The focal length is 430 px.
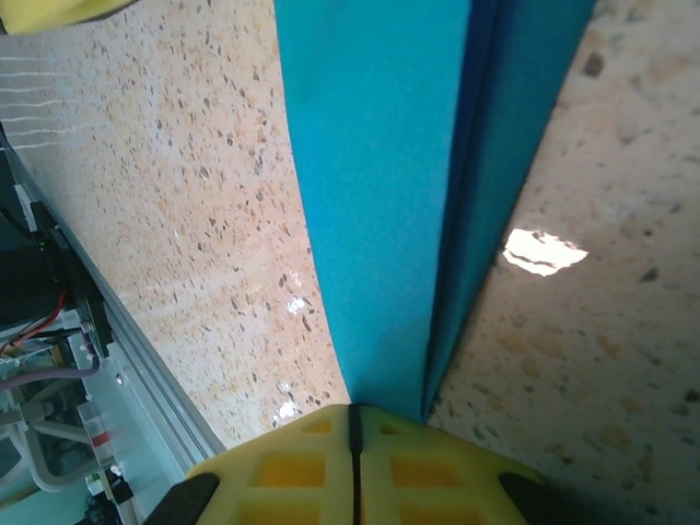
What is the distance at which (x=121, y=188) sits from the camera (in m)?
0.189

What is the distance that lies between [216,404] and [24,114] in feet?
1.063

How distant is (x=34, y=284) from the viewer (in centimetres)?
35.4

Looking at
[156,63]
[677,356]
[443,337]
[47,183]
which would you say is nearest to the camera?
[677,356]

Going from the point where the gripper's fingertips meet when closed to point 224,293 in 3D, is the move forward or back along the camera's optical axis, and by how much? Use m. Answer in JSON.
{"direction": "forward", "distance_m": 0.042}

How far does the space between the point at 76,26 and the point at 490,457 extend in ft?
0.679

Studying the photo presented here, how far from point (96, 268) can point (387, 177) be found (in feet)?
1.028

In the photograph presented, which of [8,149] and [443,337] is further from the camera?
[8,149]

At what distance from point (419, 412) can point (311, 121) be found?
0.053 meters

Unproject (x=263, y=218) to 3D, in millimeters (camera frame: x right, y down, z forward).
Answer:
(-21, -12, 101)

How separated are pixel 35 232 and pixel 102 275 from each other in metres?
0.174

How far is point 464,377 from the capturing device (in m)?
0.068

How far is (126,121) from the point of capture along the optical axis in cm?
15.7

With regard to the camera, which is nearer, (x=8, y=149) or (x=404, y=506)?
(x=404, y=506)

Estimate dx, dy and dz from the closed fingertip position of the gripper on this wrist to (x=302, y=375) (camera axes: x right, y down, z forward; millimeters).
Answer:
(-14, -6, 18)

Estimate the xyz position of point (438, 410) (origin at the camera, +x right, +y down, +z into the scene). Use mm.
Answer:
(15, 25, 76)

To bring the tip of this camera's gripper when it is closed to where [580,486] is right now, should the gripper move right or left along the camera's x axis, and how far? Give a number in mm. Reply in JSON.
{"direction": "right", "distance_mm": 30}

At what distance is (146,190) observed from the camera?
0.164 meters

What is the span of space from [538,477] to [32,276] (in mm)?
415

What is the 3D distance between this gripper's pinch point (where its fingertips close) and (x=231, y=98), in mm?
78

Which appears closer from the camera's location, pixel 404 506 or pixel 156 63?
pixel 404 506

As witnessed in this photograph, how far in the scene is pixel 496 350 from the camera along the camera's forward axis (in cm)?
6.2

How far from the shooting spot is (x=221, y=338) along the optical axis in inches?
5.89

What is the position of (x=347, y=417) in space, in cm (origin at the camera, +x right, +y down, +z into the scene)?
(-0.1, 2.8, 8.1)

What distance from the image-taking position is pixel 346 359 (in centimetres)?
8.6

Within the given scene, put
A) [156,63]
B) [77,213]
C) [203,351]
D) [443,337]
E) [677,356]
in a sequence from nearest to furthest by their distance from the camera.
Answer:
[677,356]
[443,337]
[156,63]
[203,351]
[77,213]

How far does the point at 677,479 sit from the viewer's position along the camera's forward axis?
48 mm
